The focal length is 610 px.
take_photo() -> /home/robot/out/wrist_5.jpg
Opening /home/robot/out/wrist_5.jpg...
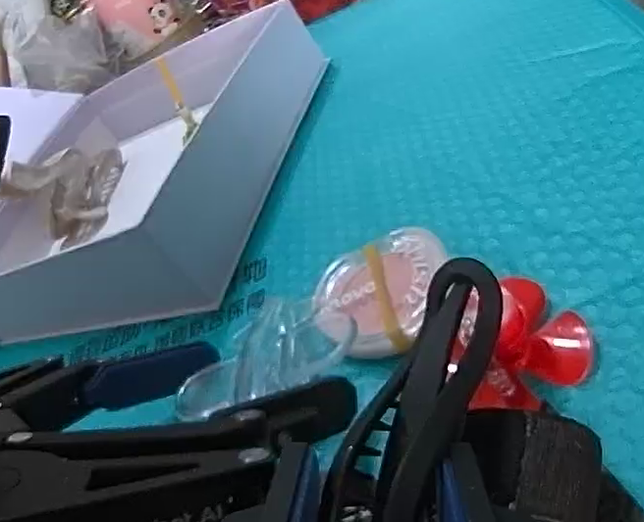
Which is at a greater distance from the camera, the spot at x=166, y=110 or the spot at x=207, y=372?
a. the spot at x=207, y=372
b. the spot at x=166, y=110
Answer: b
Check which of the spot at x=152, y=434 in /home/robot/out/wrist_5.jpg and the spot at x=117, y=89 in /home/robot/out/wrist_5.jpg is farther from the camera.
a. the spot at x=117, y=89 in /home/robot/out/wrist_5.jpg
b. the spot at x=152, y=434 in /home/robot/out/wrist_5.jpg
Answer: a
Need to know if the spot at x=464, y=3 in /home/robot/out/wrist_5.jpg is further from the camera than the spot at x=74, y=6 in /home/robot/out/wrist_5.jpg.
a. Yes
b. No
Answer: b
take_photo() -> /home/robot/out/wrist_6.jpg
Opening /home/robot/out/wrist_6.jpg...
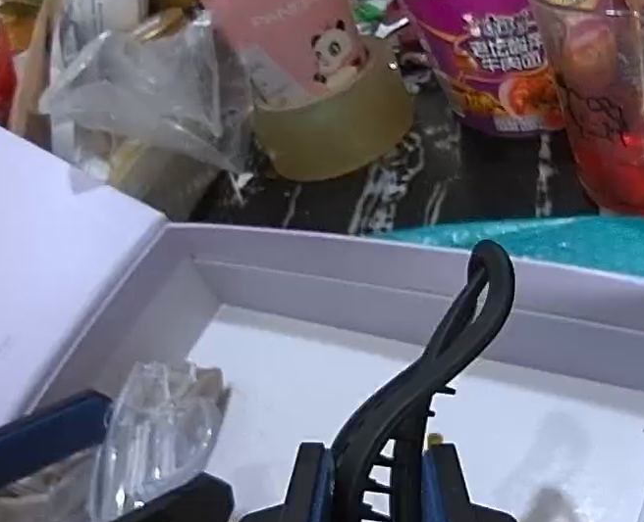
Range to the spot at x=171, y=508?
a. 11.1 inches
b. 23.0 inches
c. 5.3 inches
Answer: c
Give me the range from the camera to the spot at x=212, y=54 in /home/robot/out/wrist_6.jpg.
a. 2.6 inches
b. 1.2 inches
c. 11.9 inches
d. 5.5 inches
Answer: c
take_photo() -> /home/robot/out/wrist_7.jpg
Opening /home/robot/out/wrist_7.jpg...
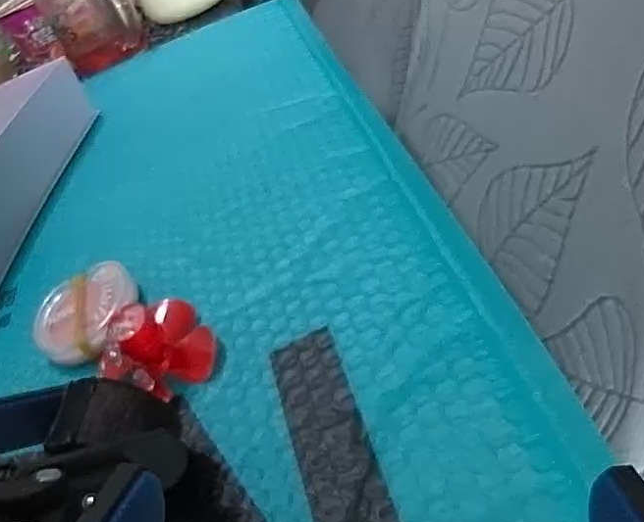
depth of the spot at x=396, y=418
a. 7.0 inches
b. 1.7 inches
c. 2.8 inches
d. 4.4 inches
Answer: a
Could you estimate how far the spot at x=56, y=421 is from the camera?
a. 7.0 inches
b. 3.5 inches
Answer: a
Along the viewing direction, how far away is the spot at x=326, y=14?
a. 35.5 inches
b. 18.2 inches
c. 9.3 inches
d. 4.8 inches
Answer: a
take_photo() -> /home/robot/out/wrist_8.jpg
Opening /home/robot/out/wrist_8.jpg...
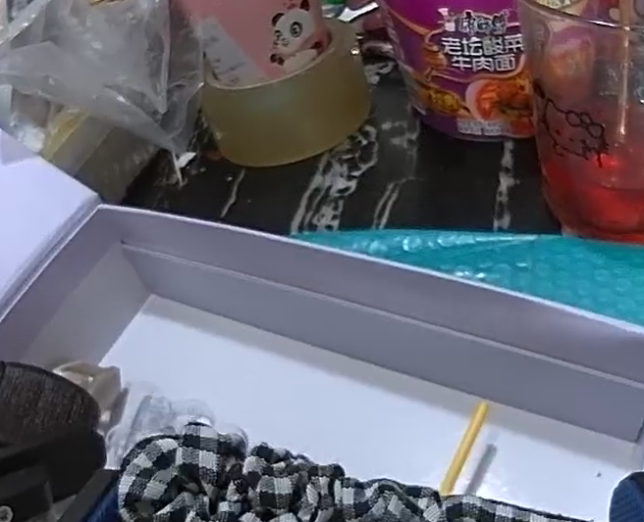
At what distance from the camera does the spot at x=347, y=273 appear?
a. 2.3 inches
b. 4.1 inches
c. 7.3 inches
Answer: c
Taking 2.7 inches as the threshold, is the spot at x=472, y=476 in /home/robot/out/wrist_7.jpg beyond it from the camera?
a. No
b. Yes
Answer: b
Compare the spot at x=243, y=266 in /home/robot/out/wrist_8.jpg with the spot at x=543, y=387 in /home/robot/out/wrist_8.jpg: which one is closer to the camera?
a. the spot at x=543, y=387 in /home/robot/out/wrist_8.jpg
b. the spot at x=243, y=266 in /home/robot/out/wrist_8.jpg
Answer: a
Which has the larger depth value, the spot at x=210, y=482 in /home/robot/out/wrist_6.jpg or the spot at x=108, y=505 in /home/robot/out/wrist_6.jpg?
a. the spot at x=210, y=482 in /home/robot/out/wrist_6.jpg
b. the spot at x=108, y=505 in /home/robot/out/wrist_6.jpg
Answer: b
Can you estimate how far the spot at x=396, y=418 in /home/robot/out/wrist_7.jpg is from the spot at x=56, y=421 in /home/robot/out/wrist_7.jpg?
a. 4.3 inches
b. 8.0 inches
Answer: a
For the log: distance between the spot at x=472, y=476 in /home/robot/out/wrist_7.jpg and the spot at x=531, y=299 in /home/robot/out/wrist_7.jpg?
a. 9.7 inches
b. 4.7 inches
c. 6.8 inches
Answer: a
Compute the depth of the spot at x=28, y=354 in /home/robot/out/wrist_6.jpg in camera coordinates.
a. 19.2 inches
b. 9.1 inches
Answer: b
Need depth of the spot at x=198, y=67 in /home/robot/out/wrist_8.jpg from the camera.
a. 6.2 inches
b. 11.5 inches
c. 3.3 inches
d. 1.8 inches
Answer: b
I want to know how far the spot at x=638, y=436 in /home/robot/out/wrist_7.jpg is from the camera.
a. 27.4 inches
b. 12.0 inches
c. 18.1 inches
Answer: b
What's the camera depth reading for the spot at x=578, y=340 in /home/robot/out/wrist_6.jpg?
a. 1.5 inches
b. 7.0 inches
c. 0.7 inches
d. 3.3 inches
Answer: b
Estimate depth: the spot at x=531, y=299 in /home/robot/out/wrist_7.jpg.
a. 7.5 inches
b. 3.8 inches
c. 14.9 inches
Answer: c
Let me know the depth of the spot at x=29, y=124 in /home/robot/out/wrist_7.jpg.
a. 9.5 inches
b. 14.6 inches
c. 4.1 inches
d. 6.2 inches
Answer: b
